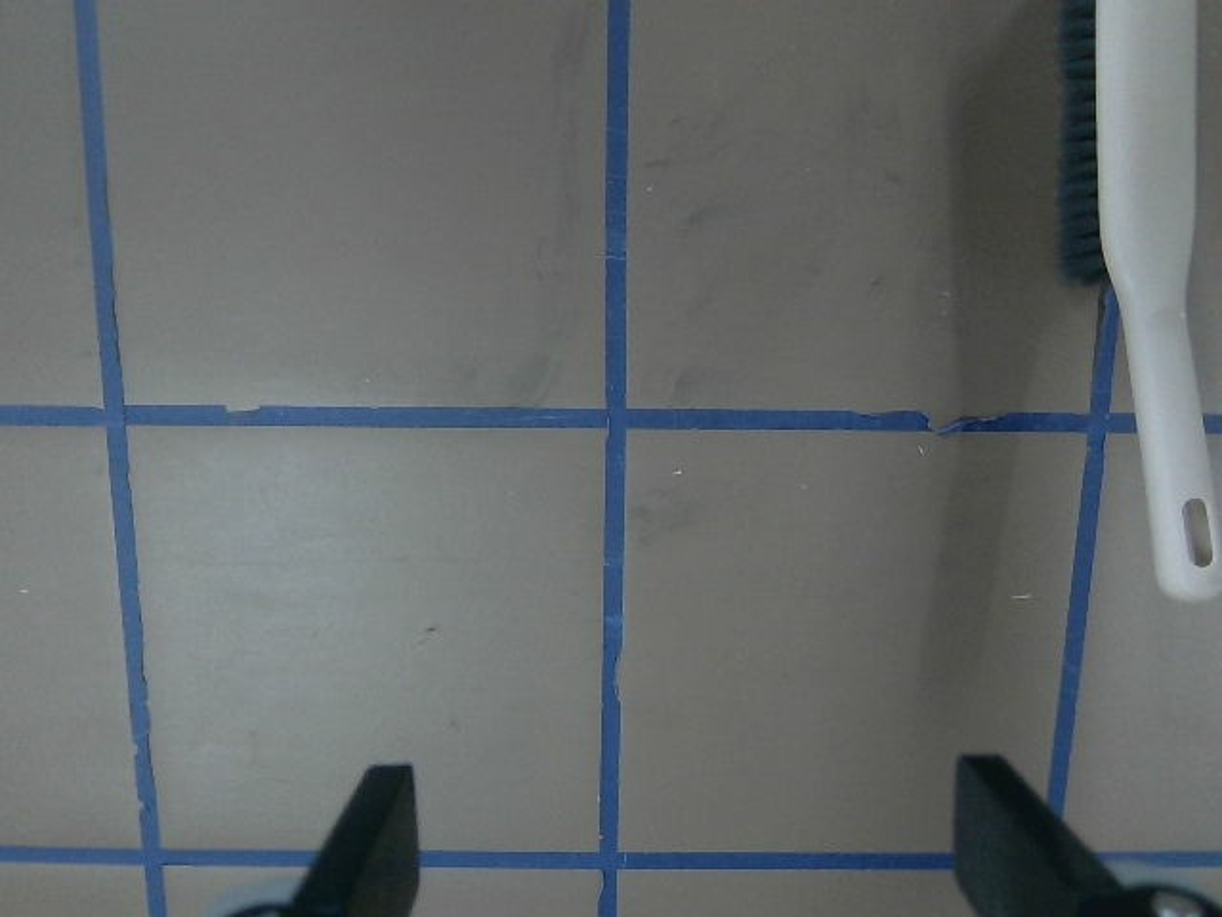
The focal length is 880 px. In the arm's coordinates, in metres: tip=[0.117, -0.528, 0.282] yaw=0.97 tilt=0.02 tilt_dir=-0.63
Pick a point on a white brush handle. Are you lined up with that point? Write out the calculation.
White brush handle: pixel (1142, 37)
Spot straight below the gripper: (641, 510)
Offset right in the image ~ 0.206 m
Offset up in the image ~ 0.202 m
Image right, in the arm's axes = (cos(yaw), sin(yaw)) = (cos(0.97), sin(0.97)) = (0.565, 0.825)
Image up, in the arm's axes = (-sin(yaw), cos(yaw)) = (-0.825, 0.565)
Move = offset right * image right + offset up * image up = 0.206 * (0.565, 0.825) + 0.202 * (-0.825, 0.565) = (-0.050, 0.284) m
Goal = tip + move = (0.117, -0.528) + (-0.050, 0.284) = (0.067, -0.244) m
Length of the move = sqrt((-0.050)**2 + 0.284**2) = 0.288 m
Lined up (within 0.02 m)? 0.288 >= 0.02, so no
